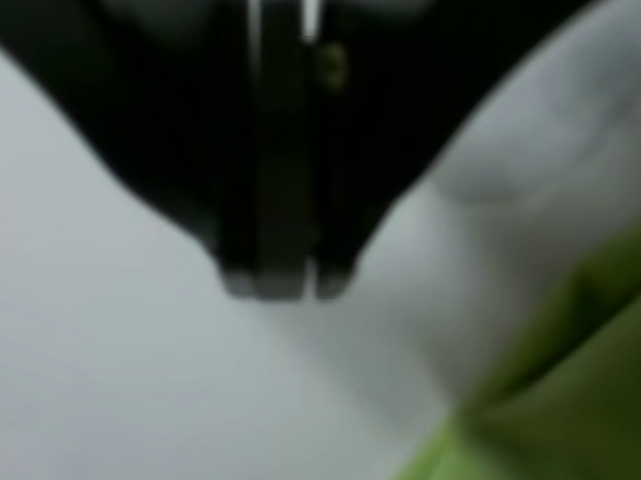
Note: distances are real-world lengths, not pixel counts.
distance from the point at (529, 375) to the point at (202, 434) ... 92 millimeters
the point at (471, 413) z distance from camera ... 212 millimeters
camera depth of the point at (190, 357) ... 194 millimeters
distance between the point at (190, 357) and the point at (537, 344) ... 95 millimeters
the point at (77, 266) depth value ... 181 millimeters
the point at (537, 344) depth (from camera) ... 211 millimeters
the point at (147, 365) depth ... 192 millimeters
